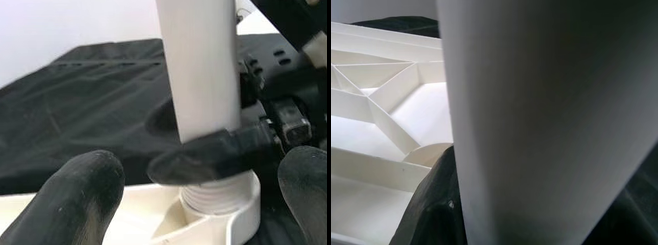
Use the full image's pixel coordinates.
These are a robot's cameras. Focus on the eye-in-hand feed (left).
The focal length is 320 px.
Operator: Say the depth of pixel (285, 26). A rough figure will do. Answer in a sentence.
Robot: Pixel (285, 26) appears at a camera distance of 6 inches.
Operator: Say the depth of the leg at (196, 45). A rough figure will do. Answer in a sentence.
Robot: The leg at (196, 45) appears at a camera distance of 6 inches.
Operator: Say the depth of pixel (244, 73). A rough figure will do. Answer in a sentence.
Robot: Pixel (244, 73) appears at a camera distance of 7 inches.
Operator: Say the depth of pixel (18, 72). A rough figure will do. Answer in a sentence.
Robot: Pixel (18, 72) appears at a camera distance of 25 inches.
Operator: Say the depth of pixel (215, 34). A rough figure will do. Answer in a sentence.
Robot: Pixel (215, 34) appears at a camera distance of 6 inches.
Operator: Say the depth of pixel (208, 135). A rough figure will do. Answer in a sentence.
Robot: Pixel (208, 135) appears at a camera distance of 7 inches.
